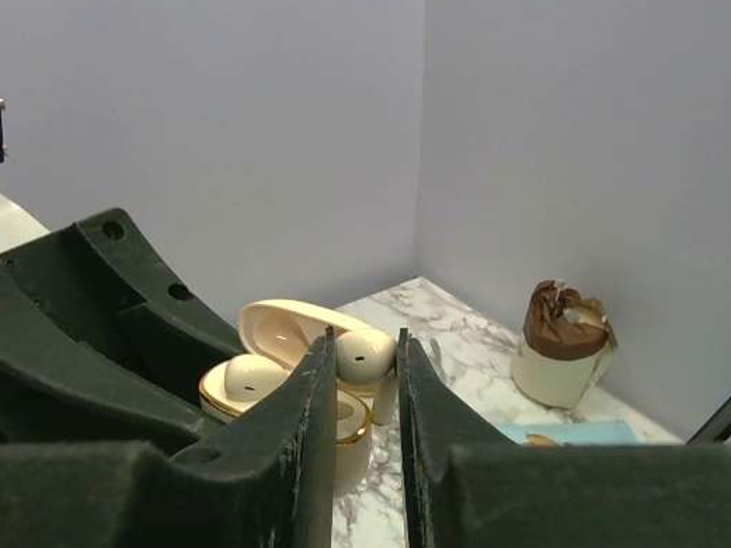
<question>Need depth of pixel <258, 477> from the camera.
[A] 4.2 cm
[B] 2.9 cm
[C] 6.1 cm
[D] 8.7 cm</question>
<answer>[C] 6.1 cm</answer>
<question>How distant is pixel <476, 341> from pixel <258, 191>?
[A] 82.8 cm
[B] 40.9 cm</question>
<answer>[B] 40.9 cm</answer>
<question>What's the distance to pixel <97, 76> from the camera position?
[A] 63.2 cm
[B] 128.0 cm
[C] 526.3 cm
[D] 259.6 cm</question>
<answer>[A] 63.2 cm</answer>
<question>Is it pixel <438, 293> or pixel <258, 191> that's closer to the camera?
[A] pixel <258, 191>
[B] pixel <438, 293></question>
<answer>[A] pixel <258, 191></answer>
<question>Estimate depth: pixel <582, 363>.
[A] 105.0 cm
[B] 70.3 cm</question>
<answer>[B] 70.3 cm</answer>
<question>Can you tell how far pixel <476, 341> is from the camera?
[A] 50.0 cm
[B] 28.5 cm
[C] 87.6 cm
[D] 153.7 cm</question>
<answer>[C] 87.6 cm</answer>
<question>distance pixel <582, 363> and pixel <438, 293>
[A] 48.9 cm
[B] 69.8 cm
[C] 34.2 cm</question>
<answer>[C] 34.2 cm</answer>
